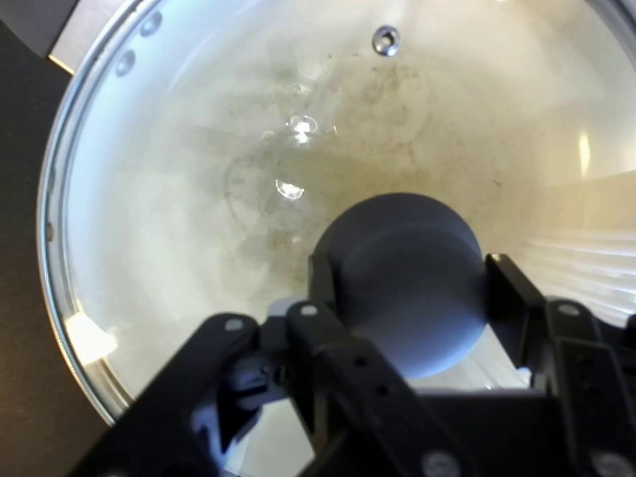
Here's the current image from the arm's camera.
Is point (x=593, y=373) farther from the camera than the black knob near (x=405, y=291), or is it the other way around? Answer in a sentence.
Answer: The black knob near (x=405, y=291) is more distant.
Need depth of point (x=611, y=103) from the camera. Tell me briefly.
Answer: 226 millimetres or so.
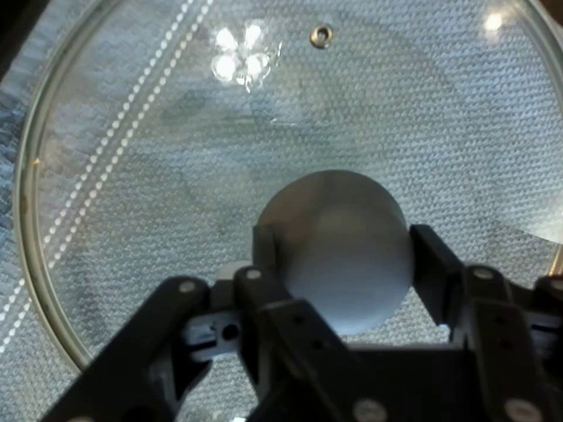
Is point (x=156, y=37) farther from the camera than the knob near (x=336, y=281), or is it the other way around? Answer in a sentence.
Answer: Point (x=156, y=37) is more distant.
Need depth of point (x=77, y=47) from the camera. Tell me briefly.
Answer: 188 millimetres or so.
